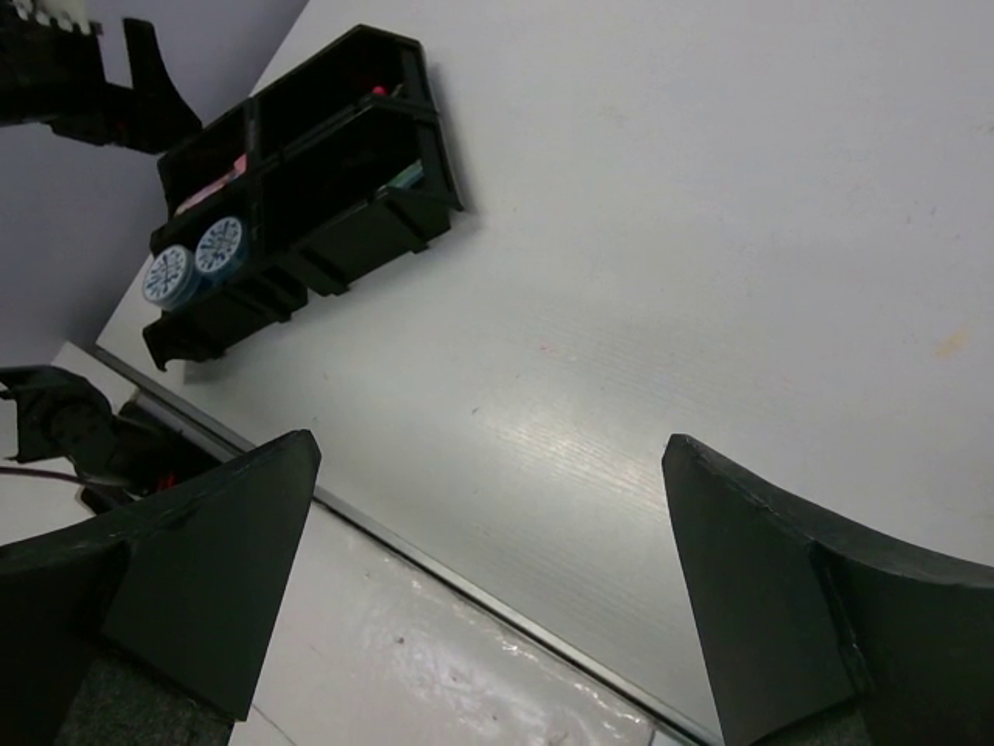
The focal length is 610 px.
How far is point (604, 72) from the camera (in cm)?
53.2
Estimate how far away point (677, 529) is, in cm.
13.9
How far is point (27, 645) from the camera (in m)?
0.062
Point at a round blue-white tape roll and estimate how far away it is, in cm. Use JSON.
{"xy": [171, 283], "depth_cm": 58.0}
